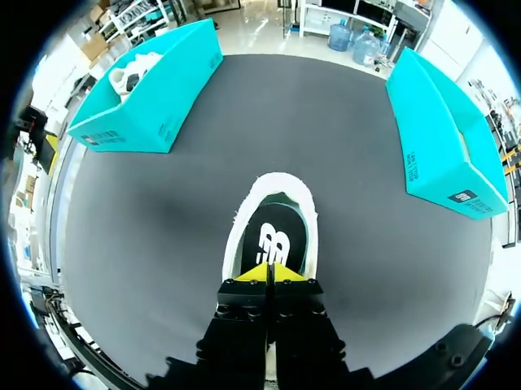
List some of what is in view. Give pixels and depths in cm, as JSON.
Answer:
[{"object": "black insole", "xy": [273, 235], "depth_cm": 13.4}]

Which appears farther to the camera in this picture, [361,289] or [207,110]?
[207,110]

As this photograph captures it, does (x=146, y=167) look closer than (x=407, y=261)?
No

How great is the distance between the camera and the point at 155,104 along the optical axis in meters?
0.184

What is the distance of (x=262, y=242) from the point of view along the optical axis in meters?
0.134

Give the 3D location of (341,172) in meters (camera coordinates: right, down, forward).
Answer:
(0.104, -0.041, 0.239)

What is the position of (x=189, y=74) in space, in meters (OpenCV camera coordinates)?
(-0.157, -0.240, 0.232)

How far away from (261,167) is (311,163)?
2.92 inches

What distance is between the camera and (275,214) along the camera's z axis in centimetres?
13.6

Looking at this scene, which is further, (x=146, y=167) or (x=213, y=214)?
(x=146, y=167)

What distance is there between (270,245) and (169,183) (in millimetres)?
212

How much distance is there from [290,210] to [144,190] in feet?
0.884

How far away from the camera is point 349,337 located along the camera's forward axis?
7.10 inches

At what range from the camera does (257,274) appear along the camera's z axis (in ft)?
0.310

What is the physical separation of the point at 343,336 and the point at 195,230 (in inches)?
10.97

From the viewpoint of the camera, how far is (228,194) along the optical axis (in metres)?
0.237

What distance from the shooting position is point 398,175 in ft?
0.769

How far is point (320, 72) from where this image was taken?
0.970ft
